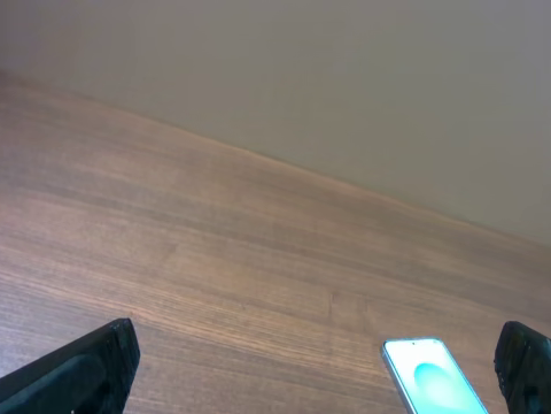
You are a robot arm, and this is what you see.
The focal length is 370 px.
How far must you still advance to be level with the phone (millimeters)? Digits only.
144
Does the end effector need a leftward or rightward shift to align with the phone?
right
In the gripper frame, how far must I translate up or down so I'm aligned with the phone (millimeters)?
205 down
